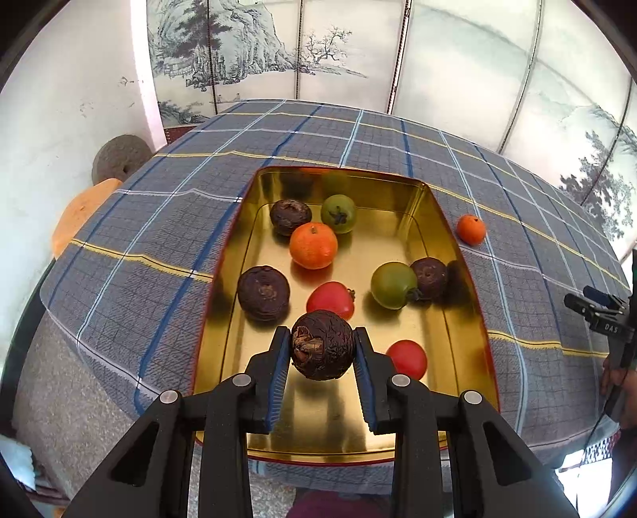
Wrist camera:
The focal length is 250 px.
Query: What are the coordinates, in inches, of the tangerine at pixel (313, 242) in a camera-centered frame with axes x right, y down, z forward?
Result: (-0.2, -0.9, 7.5)
